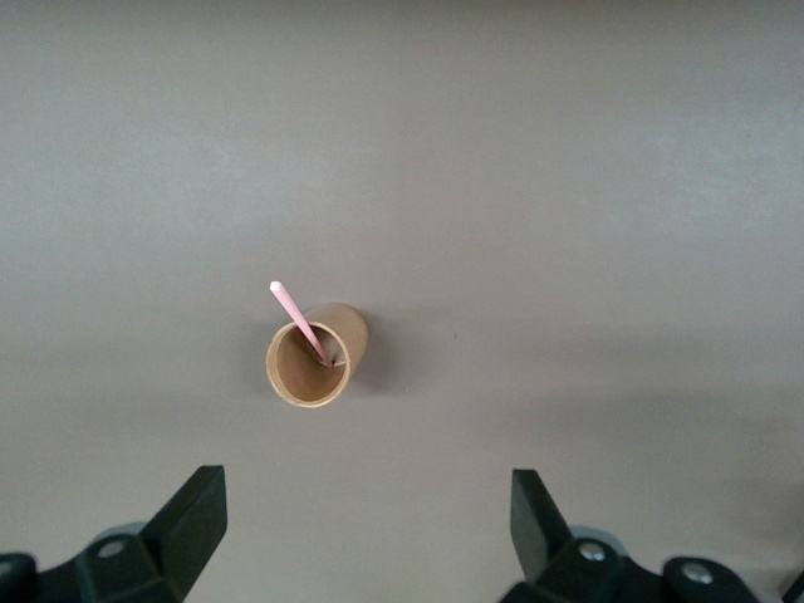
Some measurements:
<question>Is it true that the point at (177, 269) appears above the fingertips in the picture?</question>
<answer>yes</answer>
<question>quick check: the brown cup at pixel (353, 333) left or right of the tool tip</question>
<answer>left</answer>
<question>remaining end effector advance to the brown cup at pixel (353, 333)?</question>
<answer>0.350 m</answer>
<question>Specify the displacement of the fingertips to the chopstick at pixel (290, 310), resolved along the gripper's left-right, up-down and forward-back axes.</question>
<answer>0.083 m left, 0.024 m up, 0.253 m forward</answer>
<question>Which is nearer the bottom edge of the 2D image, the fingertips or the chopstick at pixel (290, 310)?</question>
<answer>the fingertips</answer>
